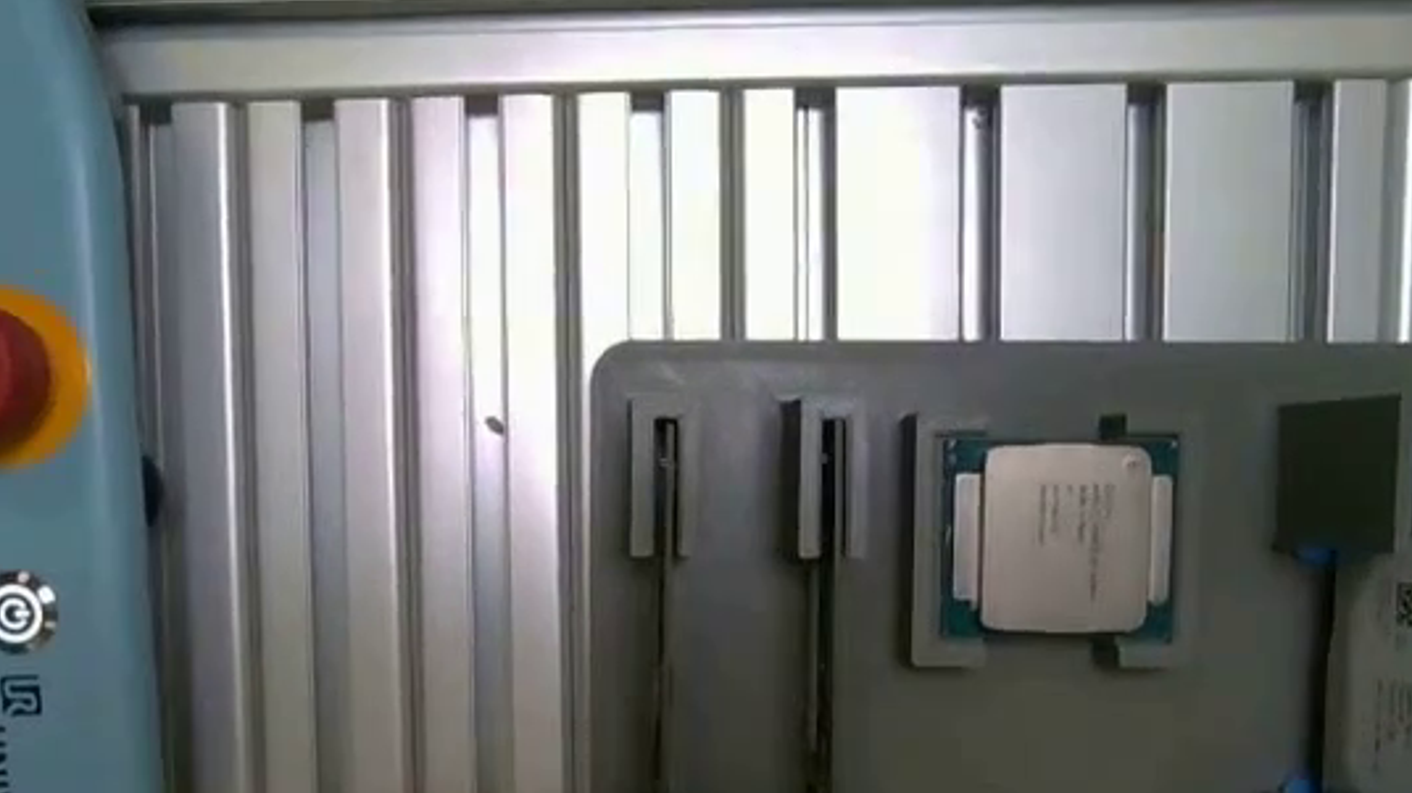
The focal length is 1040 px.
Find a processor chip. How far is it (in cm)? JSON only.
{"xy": [1065, 507], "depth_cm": 23.1}
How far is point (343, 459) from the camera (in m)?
0.260
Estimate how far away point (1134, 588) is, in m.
0.232
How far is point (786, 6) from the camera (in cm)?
25.3
